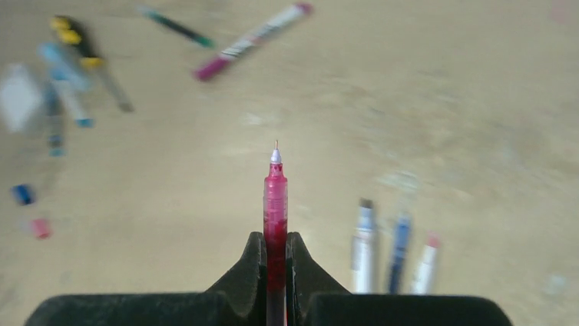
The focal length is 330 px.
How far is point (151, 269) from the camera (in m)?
0.37
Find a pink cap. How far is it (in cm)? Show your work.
Position in the image: (204, 73)
Opposite edges: (197, 78), (226, 59)
Size in the image = sqrt((226 - 197)^2 + (78 - 59)^2) = 35 px
True size ≈ 3.8 cm
Depth = focal length * true size / size in the image = 330 * 3.8 / 35 = 35.8 cm
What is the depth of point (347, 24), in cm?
31.4
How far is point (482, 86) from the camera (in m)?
0.26
